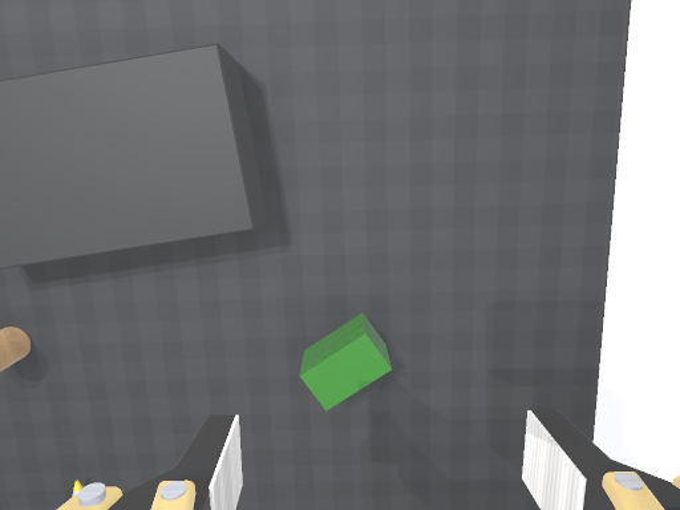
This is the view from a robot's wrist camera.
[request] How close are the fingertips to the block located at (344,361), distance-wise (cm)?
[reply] 10.9 cm
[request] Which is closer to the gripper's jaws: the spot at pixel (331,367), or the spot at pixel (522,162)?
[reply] The spot at pixel (331,367)
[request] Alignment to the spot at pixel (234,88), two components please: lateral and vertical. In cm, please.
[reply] Left: 5.7 cm, up: 10.5 cm
